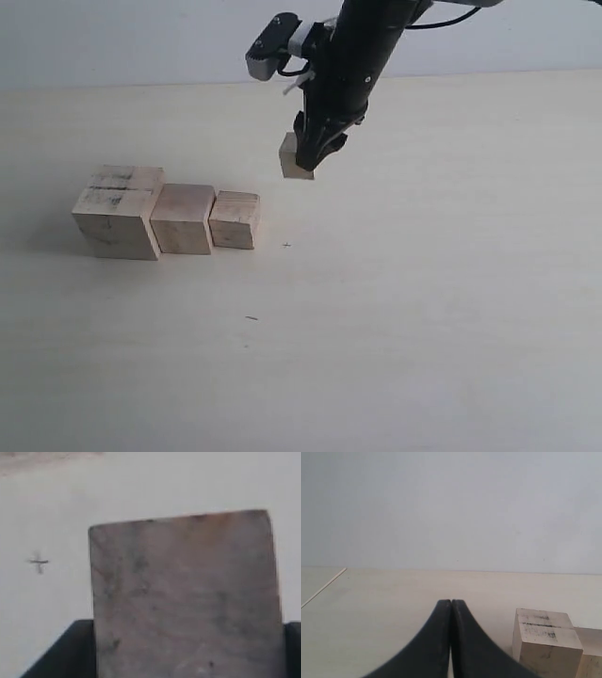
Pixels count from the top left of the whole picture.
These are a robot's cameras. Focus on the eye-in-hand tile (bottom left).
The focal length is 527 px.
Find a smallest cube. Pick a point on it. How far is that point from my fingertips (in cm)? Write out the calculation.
Where the fingertips would meet: pixel (194, 661), depth ≈ 12.0 cm
Smallest cube: pixel (185, 610), depth ≈ 9.8 cm
Ahead = object depth - fingertip depth = 9.8 - 12.0 = -2.2 cm
Right of the fingertips ≈ -0.2 cm
Down from the fingertips ≈ -1.6 cm
Straight-line distance = √(ahead² + right² + down²) = √((-2.2)² + (-0.2)² + (-1.6)²) = 2.7 cm
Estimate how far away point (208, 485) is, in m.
0.22
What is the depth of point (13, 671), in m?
0.22
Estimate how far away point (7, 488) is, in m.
0.22
